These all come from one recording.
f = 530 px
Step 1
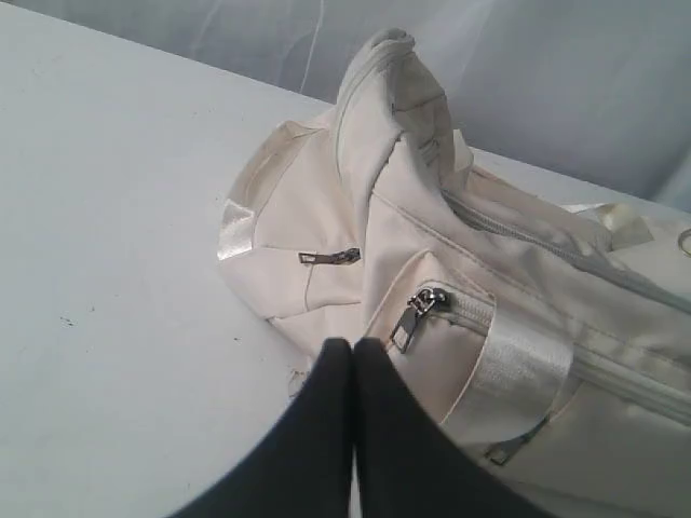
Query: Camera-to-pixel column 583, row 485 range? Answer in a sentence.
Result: Pixel column 583, row 485 has a depth from the camera of 25.0 cm.
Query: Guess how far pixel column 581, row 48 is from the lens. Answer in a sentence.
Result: The photo places pixel column 581, row 48 at a depth of 74.9 cm.
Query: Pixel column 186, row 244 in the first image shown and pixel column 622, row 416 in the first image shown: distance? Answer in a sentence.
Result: Measured in 3D, the distance from pixel column 186, row 244 in the first image shown to pixel column 622, row 416 in the first image shown is 27.8 cm.
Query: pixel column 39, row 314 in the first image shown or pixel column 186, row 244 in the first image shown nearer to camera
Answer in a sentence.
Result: When pixel column 39, row 314 in the first image shown and pixel column 186, row 244 in the first image shown are compared by distance to the camera, the closer is pixel column 39, row 314 in the first image shown.
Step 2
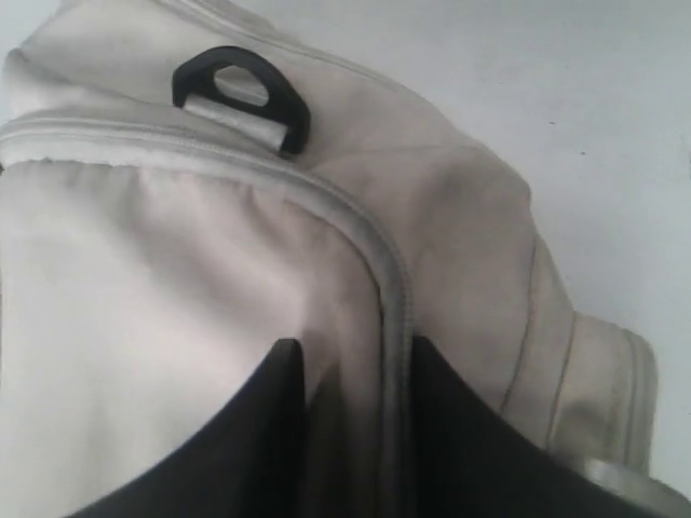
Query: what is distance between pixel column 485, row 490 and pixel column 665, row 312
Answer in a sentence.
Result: The estimated distance from pixel column 665, row 312 to pixel column 485, row 490 is 25.6 cm.
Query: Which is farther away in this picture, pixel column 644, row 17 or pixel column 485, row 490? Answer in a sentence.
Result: Between pixel column 485, row 490 and pixel column 644, row 17, the one that lies farther from the camera is pixel column 644, row 17.
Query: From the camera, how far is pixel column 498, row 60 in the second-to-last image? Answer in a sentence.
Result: The distance between the lens and pixel column 498, row 60 in the second-to-last image is 74.4 cm.
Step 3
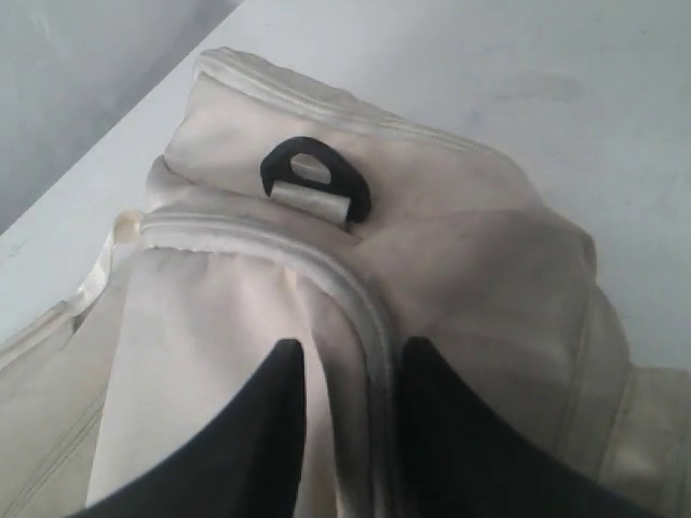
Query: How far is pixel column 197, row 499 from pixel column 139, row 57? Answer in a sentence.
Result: The estimated distance from pixel column 139, row 57 to pixel column 197, row 499 is 64.8 cm.
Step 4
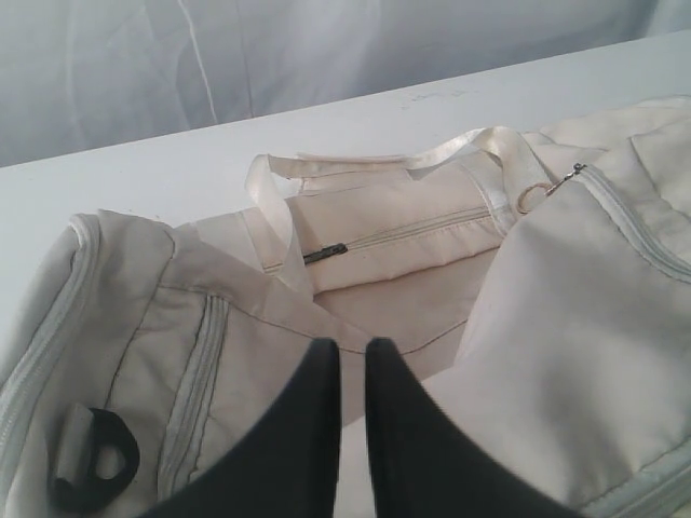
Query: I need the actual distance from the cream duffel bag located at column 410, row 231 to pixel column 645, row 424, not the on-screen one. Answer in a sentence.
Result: As the crow flies, the cream duffel bag located at column 410, row 231 to pixel column 645, row 424 is 25.7 cm.
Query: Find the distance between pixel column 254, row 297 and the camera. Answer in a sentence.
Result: Judging by eye, pixel column 254, row 297 is 33.9 cm from the camera.
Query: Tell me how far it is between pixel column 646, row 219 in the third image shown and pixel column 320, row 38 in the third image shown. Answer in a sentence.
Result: Measured point to point, pixel column 646, row 219 in the third image shown and pixel column 320, row 38 in the third image shown are 38.0 cm apart.
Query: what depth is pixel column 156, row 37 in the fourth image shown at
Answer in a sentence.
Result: Judging by eye, pixel column 156, row 37 in the fourth image shown is 58.5 cm from the camera.
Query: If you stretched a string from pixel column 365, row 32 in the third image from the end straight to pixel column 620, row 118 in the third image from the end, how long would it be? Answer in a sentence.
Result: The real-world distance between pixel column 365, row 32 in the third image from the end and pixel column 620, row 118 in the third image from the end is approximately 20.6 cm.
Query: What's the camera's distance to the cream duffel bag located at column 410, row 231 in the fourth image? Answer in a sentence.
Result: Looking through the camera, the cream duffel bag located at column 410, row 231 in the fourth image is about 45.6 cm away.
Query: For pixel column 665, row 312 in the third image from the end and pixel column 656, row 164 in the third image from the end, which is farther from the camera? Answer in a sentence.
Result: Between pixel column 665, row 312 in the third image from the end and pixel column 656, row 164 in the third image from the end, the object deeper in the scene is pixel column 656, row 164 in the third image from the end.
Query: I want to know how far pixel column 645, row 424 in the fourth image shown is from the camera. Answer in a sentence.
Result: Judging by eye, pixel column 645, row 424 in the fourth image shown is 22.1 cm from the camera.
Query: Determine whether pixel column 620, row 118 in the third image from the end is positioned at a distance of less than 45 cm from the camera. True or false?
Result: True
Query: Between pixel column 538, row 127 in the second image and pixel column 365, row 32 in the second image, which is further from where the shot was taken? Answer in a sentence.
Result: Of the two, pixel column 365, row 32 in the second image and pixel column 538, row 127 in the second image, the farther is pixel column 365, row 32 in the second image.
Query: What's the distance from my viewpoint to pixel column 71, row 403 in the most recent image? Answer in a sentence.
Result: From where the picture was taken, pixel column 71, row 403 in the most recent image is about 24.0 cm away.
